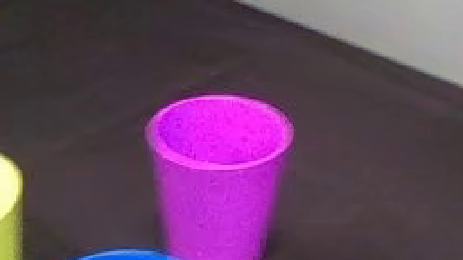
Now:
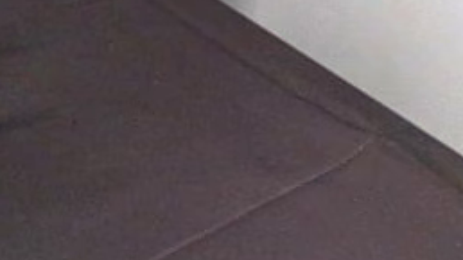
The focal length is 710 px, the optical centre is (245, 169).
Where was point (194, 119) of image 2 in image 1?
[141, 37]
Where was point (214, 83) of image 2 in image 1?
[153, 15]
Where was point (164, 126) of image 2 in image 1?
[118, 43]
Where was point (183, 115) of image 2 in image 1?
[133, 36]
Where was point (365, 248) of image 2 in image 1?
[283, 98]
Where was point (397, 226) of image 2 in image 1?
[307, 85]
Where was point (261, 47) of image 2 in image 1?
out of view
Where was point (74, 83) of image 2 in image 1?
[41, 24]
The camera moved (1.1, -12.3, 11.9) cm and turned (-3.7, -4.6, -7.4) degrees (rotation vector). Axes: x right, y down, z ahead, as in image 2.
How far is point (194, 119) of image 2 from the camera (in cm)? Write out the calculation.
In image 1: (141, 37)
Lens distortion: small
Without the rotation = (141, 37) rotated by (3.7, 4.6, 7.4) degrees = (218, -19)
Disparity in y = -19 − 119 = -138 px
Pixels from centre = -19 − 169 = -188 px
Depth = (focal length × move down − pixels from centre × move ahead) / disparity = (710 × (-12.3) − (-188) × 11.9) / (-138) = (-8733 − (-2237.2)) / (-138) = -6495.8 / (-138) = 47.1 cm
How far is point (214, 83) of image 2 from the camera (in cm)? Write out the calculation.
In image 1: (153, 15)
Lens distortion: small
Without the rotation = (153, 15) rotated by (3.7, 4.6, 7.4) degrees = (233, -40)
Disparity in y = -40 − 83 = -123 px
Pixels from centre = -40 − 169 = -209 px
Depth = (focal length × move down − pixels from centre × move ahead) / disparity = (710 × (-12.3) − (-209) × 11.9) / (-123) = (-8733 − (-2487.1)) / (-123) = -6245.9 / (-123) = 50.8 cm
